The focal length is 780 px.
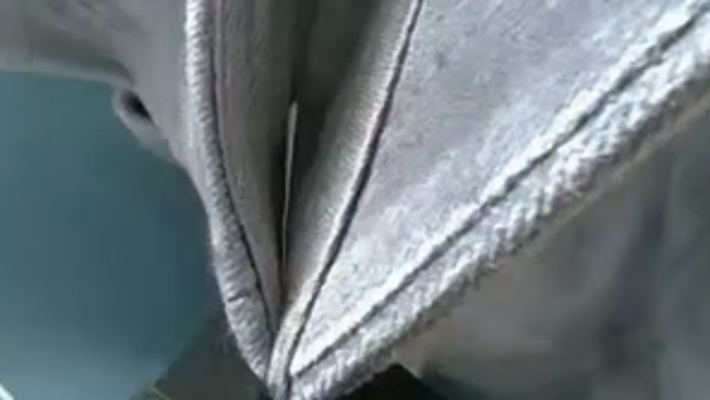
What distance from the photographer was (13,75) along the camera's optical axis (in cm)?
17.8

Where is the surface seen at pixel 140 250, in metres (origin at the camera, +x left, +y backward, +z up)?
(0.061, -0.216, -0.014)

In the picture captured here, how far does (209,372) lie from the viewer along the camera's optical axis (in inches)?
3.08

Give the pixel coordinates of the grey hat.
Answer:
[492,51]

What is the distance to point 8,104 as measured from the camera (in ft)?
0.591

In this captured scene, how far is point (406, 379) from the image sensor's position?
0.081 metres

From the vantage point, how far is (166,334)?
0.702 ft

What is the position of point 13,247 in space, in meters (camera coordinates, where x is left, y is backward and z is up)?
(0.088, -0.189, -0.012)

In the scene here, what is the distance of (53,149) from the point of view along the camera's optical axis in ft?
0.632

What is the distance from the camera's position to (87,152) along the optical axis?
0.200m

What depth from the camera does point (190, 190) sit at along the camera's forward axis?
0.752 feet
